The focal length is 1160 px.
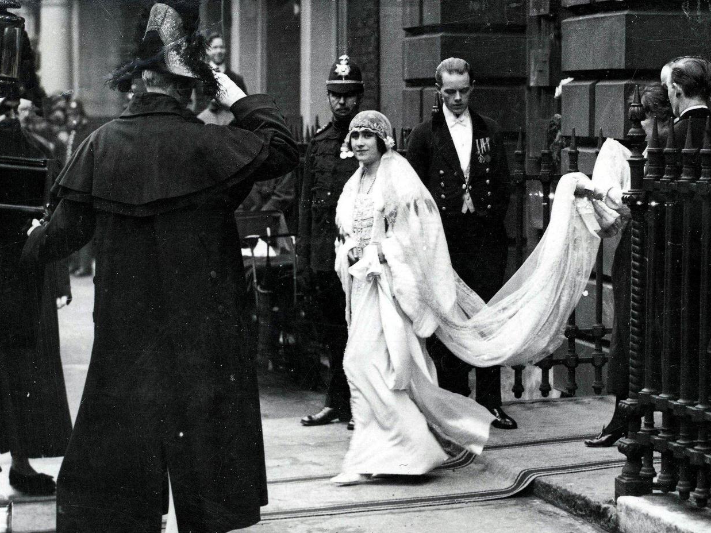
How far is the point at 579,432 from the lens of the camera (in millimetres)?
6192

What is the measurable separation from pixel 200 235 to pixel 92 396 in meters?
0.68

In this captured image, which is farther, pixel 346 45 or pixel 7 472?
pixel 346 45

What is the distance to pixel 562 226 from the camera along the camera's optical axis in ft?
18.8

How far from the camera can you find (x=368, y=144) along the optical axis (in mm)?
5875

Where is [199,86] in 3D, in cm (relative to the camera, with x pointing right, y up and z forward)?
(-57, 65, 420)

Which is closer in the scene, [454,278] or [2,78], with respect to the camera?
[2,78]

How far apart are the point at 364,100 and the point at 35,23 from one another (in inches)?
240

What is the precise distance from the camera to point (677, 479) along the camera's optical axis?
15.5 ft

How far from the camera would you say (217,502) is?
13.4 ft

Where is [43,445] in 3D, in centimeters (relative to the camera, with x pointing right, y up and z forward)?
(-144, -83, 534)

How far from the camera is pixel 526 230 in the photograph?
29.6 feet

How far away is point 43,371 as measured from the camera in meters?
5.39

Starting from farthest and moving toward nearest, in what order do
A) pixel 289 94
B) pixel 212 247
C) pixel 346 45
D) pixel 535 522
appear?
1. pixel 289 94
2. pixel 346 45
3. pixel 535 522
4. pixel 212 247

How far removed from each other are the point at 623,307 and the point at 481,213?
115 centimetres

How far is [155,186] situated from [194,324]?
497 millimetres

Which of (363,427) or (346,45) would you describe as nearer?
(363,427)

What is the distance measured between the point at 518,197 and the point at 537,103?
7.95 feet

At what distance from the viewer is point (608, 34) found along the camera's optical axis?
7.51m

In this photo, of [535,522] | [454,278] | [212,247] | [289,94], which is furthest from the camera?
[289,94]

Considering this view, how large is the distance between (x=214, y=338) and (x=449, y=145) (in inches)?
113

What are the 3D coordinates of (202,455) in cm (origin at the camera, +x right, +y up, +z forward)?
(-54, -67, 409)

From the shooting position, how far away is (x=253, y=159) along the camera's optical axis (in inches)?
157
